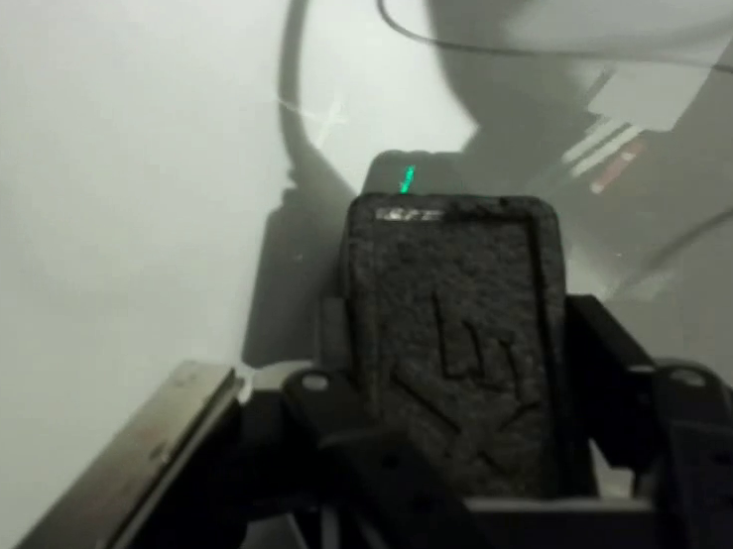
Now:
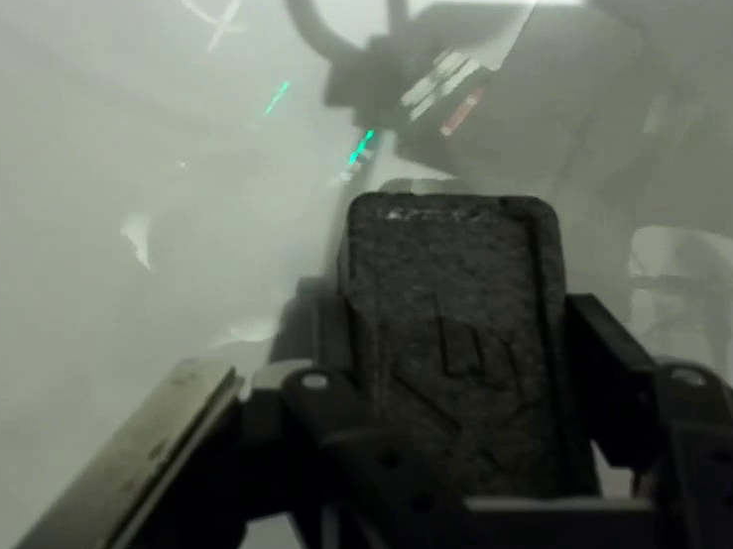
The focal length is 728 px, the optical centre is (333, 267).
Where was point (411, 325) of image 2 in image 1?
moved
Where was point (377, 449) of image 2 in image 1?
on the gripper
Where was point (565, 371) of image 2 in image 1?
on the gripper
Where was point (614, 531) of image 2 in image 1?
on the gripper
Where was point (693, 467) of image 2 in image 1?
on the gripper
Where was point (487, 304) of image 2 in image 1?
moved
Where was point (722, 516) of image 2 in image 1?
on the gripper
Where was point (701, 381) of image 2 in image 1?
on the gripper
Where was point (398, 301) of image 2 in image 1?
moved
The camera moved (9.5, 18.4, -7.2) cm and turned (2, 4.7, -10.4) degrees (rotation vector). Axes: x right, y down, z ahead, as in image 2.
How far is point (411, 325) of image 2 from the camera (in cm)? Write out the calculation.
Match in image 1: it moved, so can't triangulate
Estimated depth ~ 15.9 cm
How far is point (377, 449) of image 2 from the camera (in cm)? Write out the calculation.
Match in image 1: it moves with the camera, so can't triangulate
Estimated depth ~ 9.8 cm
